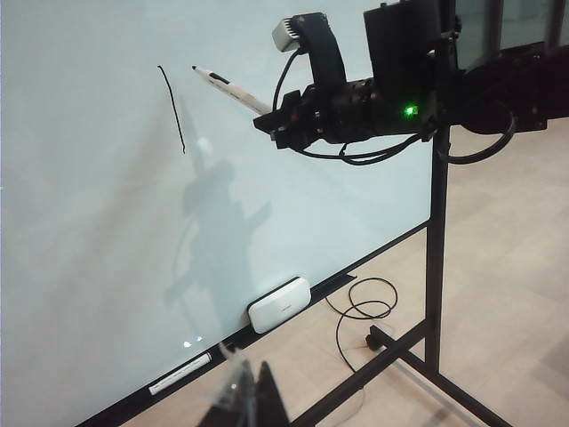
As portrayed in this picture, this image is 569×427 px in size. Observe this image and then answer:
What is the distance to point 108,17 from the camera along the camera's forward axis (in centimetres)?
47.1

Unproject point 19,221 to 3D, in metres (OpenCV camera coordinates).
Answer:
(-0.329, 0.008, 0.488)

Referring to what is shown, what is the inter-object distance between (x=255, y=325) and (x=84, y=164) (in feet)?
1.306

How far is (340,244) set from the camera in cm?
83.3

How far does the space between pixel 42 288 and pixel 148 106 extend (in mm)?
275

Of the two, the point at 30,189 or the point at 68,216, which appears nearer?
the point at 30,189

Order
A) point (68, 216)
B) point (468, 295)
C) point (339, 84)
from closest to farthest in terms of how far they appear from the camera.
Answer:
point (339, 84) < point (68, 216) < point (468, 295)

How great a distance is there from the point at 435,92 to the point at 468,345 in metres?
1.363

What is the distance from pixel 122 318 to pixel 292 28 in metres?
0.475

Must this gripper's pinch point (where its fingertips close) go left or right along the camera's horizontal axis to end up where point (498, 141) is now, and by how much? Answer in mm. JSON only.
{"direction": "right", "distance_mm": 178}

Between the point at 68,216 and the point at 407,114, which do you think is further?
the point at 68,216

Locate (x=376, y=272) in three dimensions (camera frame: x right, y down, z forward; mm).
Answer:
(398, 275, 1906)

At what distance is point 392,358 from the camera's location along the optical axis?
1.083 meters

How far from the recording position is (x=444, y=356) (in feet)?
4.750

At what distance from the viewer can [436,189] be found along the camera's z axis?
3.118 feet

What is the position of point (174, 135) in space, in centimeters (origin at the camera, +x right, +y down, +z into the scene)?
(-16.3, -11.0, 56.1)

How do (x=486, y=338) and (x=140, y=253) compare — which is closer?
(x=140, y=253)

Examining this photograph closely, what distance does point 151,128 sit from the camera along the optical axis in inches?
21.27

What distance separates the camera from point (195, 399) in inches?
57.41

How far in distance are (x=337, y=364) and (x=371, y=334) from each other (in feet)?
0.547

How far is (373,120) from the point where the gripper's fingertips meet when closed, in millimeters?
326

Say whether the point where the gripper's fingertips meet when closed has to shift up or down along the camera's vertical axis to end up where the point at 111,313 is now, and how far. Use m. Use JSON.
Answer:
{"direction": "down", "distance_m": 0.107}

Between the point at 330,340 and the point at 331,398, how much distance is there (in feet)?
2.024

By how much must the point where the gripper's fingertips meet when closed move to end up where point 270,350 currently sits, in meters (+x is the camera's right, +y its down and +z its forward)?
(-0.076, 0.498, 1.503)

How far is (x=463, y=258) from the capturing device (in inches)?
74.58

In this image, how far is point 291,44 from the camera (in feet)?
1.304

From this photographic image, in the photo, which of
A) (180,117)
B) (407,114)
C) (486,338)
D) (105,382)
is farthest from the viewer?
(486,338)
